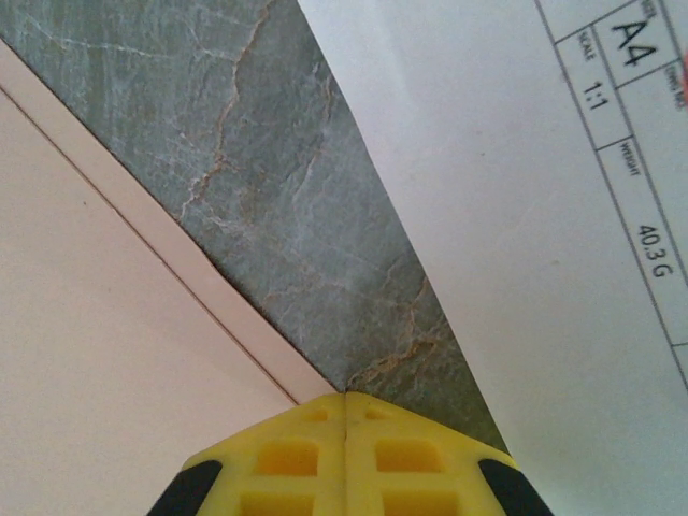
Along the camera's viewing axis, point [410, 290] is 77 mm out.
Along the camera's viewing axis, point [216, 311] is 98 mm out.
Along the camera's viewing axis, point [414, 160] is 68 mm out.
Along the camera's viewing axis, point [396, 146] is 69 mm out.
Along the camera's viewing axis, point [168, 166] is 91 mm out.
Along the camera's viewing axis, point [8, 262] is 129 mm out.
